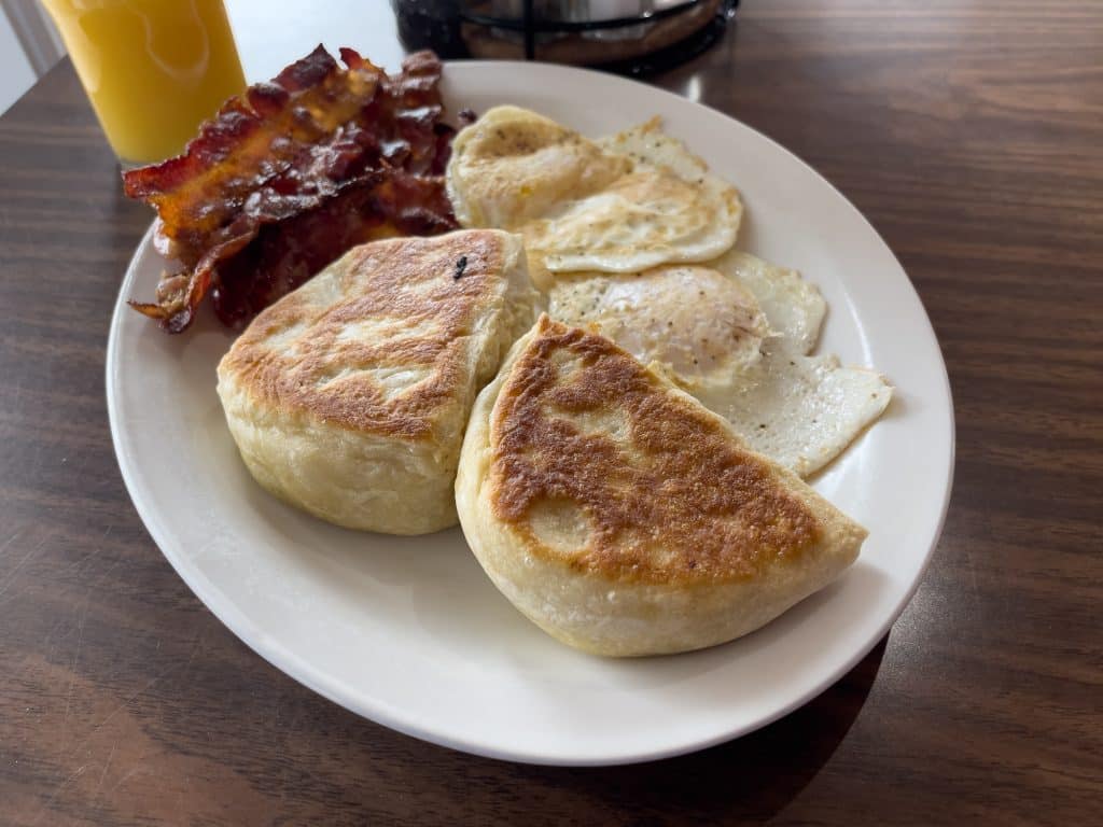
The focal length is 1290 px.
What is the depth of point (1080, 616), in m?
0.395
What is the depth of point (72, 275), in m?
0.527
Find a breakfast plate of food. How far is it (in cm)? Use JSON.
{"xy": [524, 406], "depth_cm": 38.5}
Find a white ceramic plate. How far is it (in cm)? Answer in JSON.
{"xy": [438, 592], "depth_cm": 40.0}
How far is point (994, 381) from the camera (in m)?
0.471
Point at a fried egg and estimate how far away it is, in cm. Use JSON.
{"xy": [737, 352], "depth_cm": 45.4}
